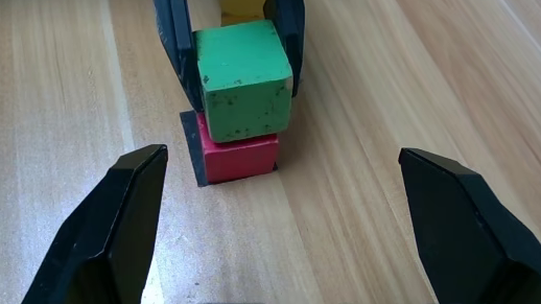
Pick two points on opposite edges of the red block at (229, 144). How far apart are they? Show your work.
Real span: about 3.9 cm
Edges: (203, 149), (277, 137)
Span in pixels = sqrt((277 - 203)^2 + (149 - 137)^2) = 75 px
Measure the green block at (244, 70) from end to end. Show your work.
Real span: about 5.7 cm
Edges: (237, 25), (255, 136)
Span in pixels = sqrt((255 - 237)^2 + (136 - 25)^2) = 112 px
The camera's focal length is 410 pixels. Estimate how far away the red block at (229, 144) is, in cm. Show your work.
Depth = focal length * real span / span in pixels = 410 * 3.9 / 75 = 21.3 cm
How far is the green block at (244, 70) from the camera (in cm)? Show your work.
Depth = focal length * real span / span in pixels = 410 * 5.7 / 112 = 20.9 cm
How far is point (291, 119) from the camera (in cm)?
26.3
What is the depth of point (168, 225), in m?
0.226
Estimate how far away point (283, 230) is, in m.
0.227
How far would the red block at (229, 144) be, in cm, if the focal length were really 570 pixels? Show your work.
Depth = focal length * real span / span in pixels = 570 * 3.9 / 75 = 29.6 cm
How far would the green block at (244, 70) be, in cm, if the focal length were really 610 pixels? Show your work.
Depth = focal length * real span / span in pixels = 610 * 5.7 / 112 = 31.0 cm
